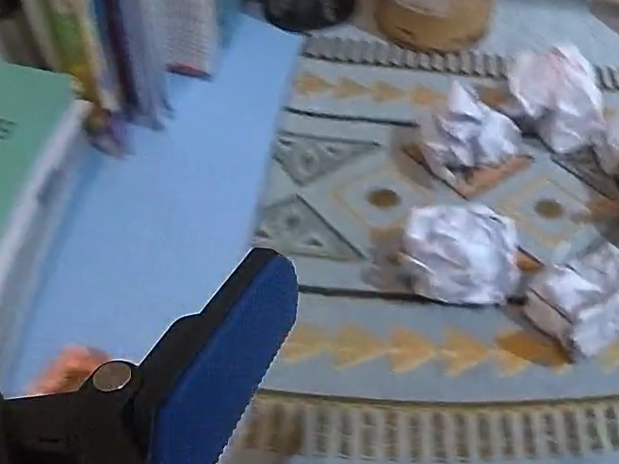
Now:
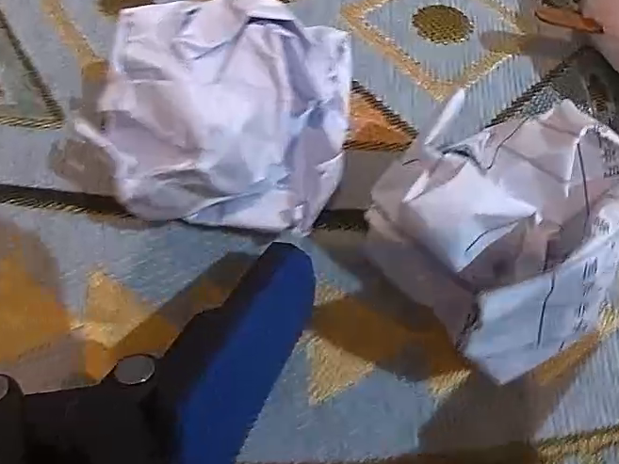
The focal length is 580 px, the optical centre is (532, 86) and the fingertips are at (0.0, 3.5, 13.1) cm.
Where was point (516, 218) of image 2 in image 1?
[590, 291]
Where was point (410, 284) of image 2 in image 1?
[544, 324]
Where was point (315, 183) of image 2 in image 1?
[505, 282]
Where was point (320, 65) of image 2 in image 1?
[508, 234]
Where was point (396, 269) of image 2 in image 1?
[538, 318]
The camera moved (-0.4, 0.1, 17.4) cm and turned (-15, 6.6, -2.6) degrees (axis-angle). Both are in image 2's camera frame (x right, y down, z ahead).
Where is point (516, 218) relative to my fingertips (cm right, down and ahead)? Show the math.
In image 1: (590, 291)
Lens distortion: too large to triangulate
Estimated depth ≈ 10.3 cm
Right of the camera = (x - centre x) × depth / focal length = (516 - 532) × 10.3 / 580 = -0.3 cm
Down from the camera = (y - centre y) × depth / focal length = (218 - 86) × 10.3 / 580 = 2.3 cm
Offset = (right, down, depth) - fingertips = (-0.3, 2.3, 10.3) - (0.0, 3.5, 13.1) = (-0.3, -1.2, -2.8) cm
If I closed now, would that point be between the fingertips? maybe
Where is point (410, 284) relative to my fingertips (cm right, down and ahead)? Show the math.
In image 1: (544, 324)
Lens distortion: too large to triangulate
Estimated depth ≈ 11.5 cm
Right of the camera ≈ -2.6 cm
Down from the camera ≈ 4.2 cm
Offset = (right, down, depth) - fingertips = (-2.6, 4.2, 11.5) - (0.0, 3.5, 13.1) = (-2.6, 0.7, -1.6) cm
If I closed now, would that point be between the fingertips? maybe
